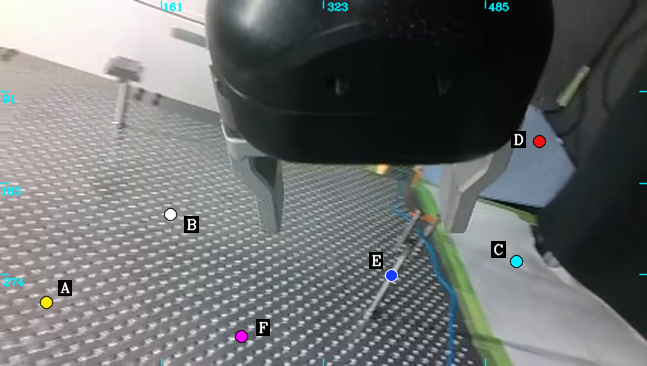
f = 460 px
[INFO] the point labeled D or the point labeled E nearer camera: The point labeled E.
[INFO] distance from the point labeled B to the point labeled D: 1071 mm.
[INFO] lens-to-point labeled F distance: 495 mm.
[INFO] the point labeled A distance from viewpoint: 441 mm.
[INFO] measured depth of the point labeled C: 886 mm.
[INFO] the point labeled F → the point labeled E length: 191 mm.
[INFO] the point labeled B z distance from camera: 611 mm.
